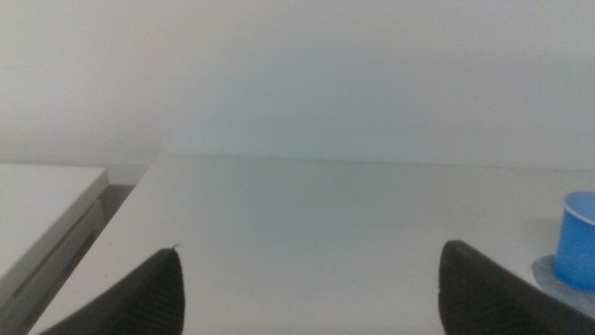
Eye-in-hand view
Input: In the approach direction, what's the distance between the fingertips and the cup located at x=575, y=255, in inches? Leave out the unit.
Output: 8.7
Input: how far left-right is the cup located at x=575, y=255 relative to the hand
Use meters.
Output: 0.246 to the right
